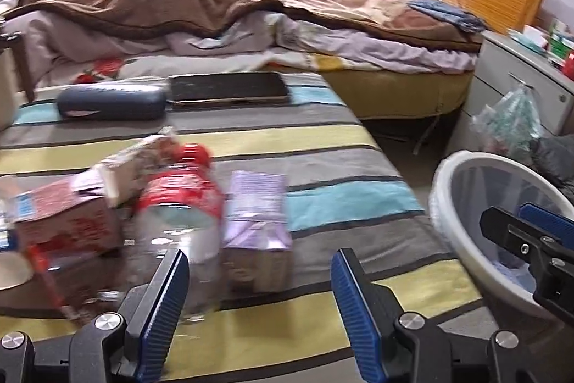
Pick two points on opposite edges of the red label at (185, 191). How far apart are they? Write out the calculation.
Real size ≈ 5.2 cm
Edges: (146, 187), (223, 195)
Size in pixels = √((223 − 146)² + (195 − 187)²) = 77 px
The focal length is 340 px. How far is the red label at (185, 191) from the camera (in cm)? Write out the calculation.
Depth = focal length × real size ÷ size in pixels = 340 × 5.2 ÷ 77 = 23.0 cm
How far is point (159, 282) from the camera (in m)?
0.10
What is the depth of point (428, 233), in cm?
26.8
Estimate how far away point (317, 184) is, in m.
0.31
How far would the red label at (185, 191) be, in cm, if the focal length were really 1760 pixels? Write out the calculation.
Depth = focal length × real size ÷ size in pixels = 1760 × 5.2 ÷ 77 = 118.9 cm
